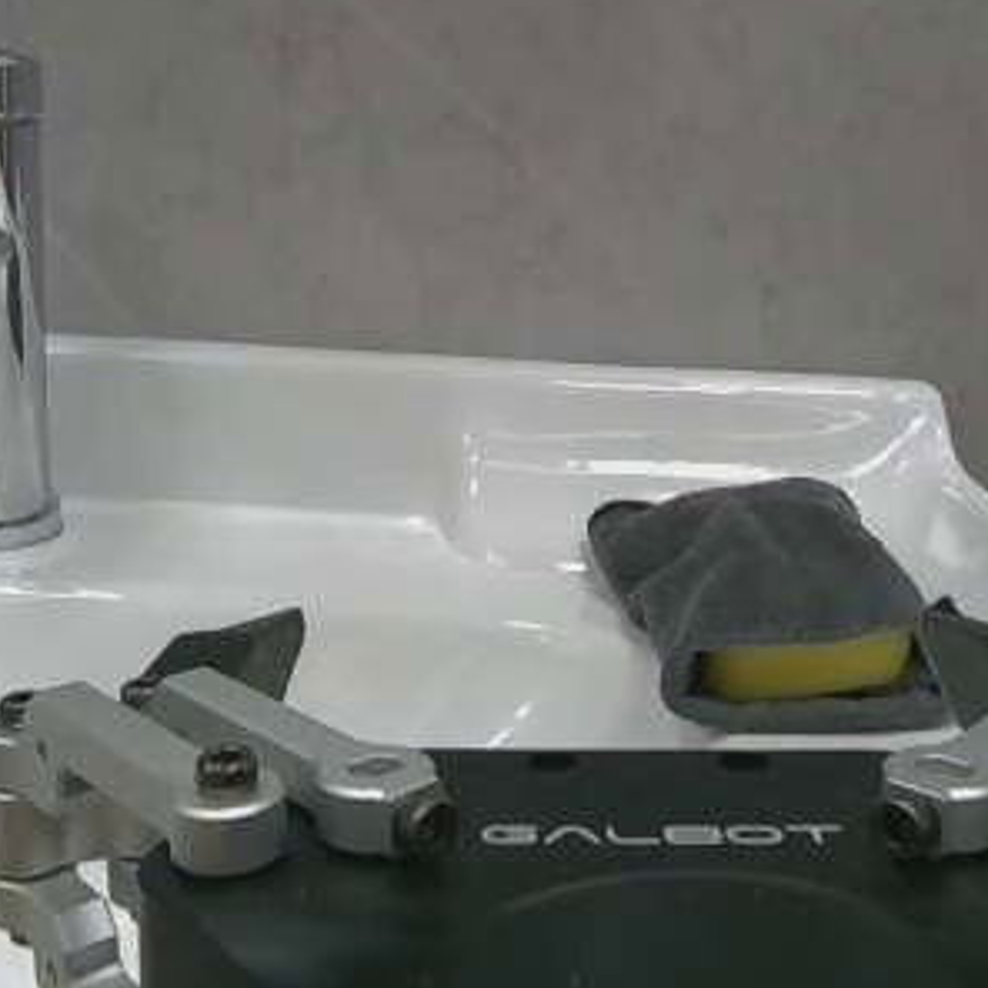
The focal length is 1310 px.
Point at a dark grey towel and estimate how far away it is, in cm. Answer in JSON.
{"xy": [762, 562], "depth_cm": 44.2}
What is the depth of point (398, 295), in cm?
59.2
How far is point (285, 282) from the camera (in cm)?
58.6
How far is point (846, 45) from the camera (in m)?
0.588
